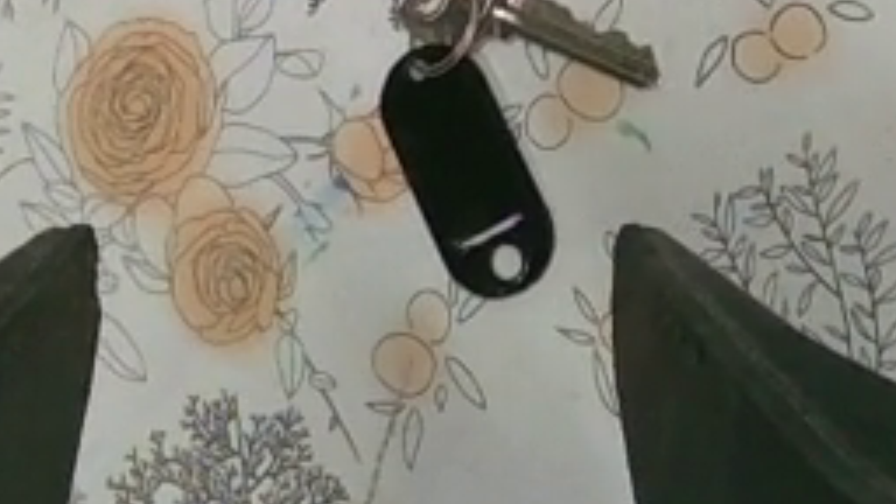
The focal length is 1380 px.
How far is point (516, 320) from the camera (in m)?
0.244
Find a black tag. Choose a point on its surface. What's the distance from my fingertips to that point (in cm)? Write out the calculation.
Where the fingertips would meet: pixel (348, 259), depth: about 14.9 cm
Black tag: pixel (456, 152), depth: about 25.0 cm
Forward = object depth - fingertip depth = 25.0 - 14.9 = 10.1 cm
Right of the fingertips: about 1.9 cm
Down from the fingertips: about -0.6 cm
Straight-line distance = sqrt(forward^2 + right^2 + down^2) = sqrt(10.1^2 + 1.9^2 + (-0.6)^2) = 10.3 cm
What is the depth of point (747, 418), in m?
0.096
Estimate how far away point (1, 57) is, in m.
0.309
